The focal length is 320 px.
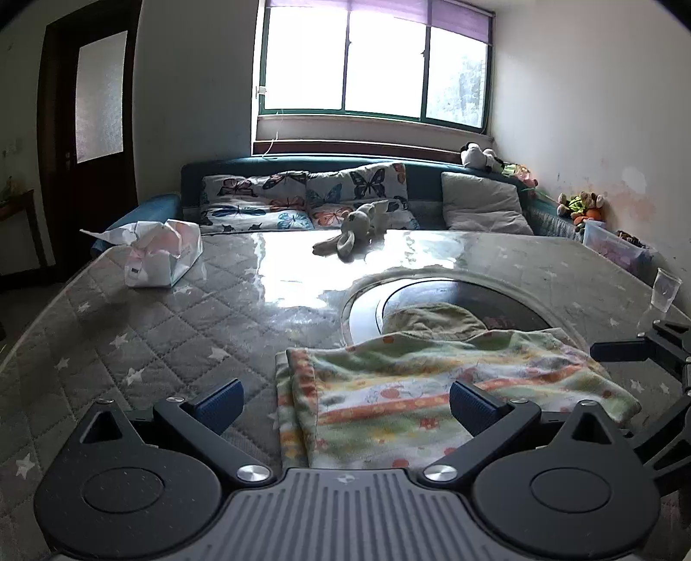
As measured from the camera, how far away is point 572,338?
0.337 meters

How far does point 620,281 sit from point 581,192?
4.964 ft

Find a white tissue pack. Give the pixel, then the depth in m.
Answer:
[160, 255], 0.368 m

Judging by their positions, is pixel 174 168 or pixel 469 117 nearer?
pixel 174 168

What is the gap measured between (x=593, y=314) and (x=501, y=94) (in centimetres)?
280.5

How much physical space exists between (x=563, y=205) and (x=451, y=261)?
1.751 m

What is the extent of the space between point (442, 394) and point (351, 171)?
165.4 centimetres

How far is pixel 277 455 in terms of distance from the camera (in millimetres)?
197

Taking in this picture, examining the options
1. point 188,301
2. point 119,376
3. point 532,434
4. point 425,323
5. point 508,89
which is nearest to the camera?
point 532,434

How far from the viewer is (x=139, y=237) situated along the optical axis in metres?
0.342

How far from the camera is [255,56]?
1.496 metres

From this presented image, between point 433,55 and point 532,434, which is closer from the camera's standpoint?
point 532,434

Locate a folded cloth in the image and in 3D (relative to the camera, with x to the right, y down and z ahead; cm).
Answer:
(389,371), at (3.4, 5.8, 26.0)

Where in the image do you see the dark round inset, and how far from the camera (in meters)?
(475,298), 0.415 meters

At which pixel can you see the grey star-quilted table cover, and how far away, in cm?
(151, 337), 29.5 cm

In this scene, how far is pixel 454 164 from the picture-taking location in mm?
2033

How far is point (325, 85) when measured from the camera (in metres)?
2.175

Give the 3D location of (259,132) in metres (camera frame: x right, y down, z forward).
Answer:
(-0.660, -1.267, 2.095)

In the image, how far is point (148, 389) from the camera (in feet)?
0.764

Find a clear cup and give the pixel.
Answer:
(665, 289)

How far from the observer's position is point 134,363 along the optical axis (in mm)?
258

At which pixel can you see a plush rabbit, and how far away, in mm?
[354,233], 560 mm

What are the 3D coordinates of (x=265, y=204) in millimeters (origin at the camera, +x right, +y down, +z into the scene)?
(-435, -515, 1597)
